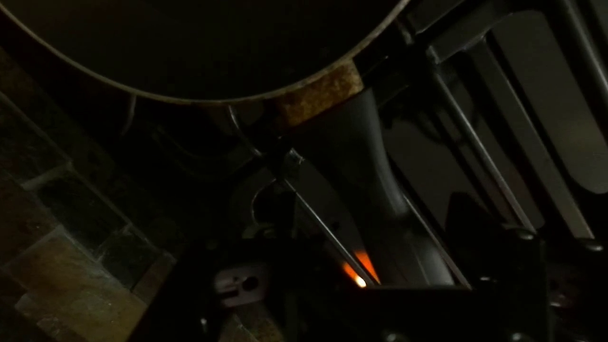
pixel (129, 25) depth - 16.3 cm
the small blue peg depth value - no small blue peg visible
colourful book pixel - no colourful book in view
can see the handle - Y
